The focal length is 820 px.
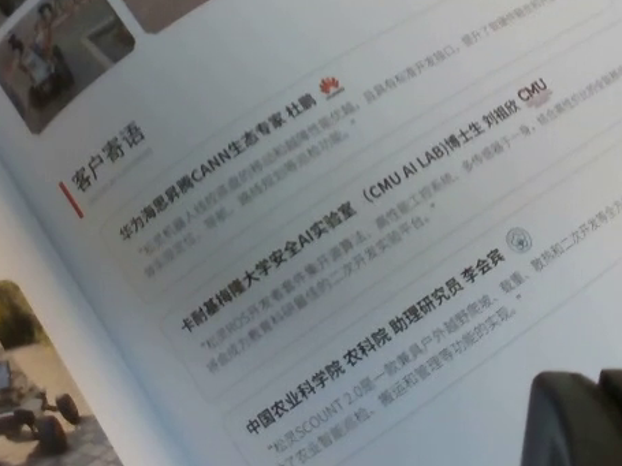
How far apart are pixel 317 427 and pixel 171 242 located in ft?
0.211

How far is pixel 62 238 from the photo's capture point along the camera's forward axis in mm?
241

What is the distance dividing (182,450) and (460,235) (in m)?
0.096

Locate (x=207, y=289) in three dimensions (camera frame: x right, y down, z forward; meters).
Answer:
(-0.029, 0.016, 0.226)

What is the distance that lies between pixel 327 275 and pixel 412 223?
0.027 meters

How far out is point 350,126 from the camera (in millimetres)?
231

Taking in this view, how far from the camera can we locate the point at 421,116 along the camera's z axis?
9.18 inches

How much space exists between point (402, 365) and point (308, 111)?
0.075m

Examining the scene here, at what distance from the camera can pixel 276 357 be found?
8.75 inches

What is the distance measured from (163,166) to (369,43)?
6.9cm

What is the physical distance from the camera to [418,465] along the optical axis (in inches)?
8.63

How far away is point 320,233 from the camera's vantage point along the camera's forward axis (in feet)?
0.741

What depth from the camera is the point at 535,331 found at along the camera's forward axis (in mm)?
226

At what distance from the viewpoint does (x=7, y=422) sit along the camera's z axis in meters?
0.212

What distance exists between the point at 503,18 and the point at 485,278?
0.252 feet

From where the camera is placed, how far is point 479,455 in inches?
8.67

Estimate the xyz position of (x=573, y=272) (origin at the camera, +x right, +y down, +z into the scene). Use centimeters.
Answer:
(7.1, 1.1, 23.0)

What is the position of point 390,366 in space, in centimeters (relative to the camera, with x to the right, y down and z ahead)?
(2.1, 3.6, 22.2)
